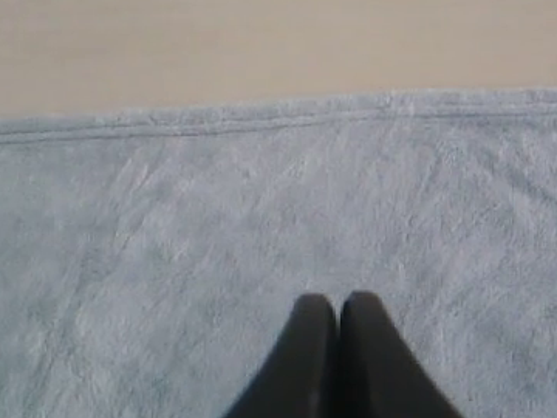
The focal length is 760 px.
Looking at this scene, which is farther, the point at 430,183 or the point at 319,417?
the point at 430,183

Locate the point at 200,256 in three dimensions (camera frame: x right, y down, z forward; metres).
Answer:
(-0.044, 0.026, 0.441)

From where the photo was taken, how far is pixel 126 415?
1.304 ft

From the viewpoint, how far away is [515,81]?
451 millimetres

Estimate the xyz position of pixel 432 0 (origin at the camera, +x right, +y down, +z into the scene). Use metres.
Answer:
(0.107, -0.145, 0.515)

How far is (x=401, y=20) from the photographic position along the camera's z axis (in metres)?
0.51

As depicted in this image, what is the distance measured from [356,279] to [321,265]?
0.073 feet

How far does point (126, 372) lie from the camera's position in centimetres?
41.2

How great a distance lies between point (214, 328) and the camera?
41.1cm

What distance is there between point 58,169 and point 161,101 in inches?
3.17

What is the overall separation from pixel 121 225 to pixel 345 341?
38.4cm

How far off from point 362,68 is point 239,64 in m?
0.09

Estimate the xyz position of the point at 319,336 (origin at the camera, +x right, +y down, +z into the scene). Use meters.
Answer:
(0.005, 0.017, 0.101)

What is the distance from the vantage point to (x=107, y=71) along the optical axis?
56.3 cm

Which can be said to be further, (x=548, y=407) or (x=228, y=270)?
(x=228, y=270)

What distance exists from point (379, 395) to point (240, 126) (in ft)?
1.35

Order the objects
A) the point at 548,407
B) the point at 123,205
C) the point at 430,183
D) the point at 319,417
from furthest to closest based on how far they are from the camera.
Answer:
the point at 123,205
the point at 430,183
the point at 548,407
the point at 319,417

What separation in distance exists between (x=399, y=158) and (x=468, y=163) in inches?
1.57

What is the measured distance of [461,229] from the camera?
0.40 meters

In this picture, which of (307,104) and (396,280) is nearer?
(396,280)

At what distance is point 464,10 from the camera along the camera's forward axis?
0.50 meters

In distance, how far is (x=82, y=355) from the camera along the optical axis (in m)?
0.42

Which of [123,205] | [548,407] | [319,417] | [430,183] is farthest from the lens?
[123,205]
